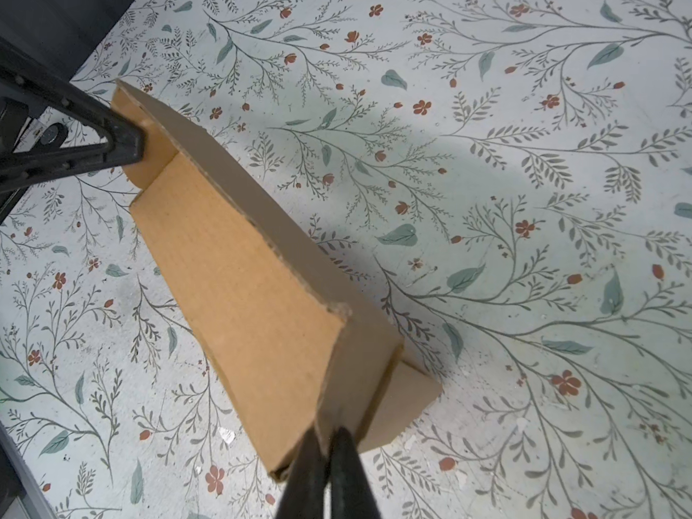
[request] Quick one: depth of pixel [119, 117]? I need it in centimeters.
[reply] Roughly 15.5 centimeters from the viewpoint.
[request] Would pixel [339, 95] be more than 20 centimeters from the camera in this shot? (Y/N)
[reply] Y
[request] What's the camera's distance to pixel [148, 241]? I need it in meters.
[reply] Maybe 0.167 meters.
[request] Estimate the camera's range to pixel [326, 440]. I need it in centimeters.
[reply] Close to 9.0 centimeters.
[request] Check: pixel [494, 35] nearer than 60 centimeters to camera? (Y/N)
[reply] Y
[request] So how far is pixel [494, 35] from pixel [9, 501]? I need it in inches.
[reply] I get 23.9 inches.
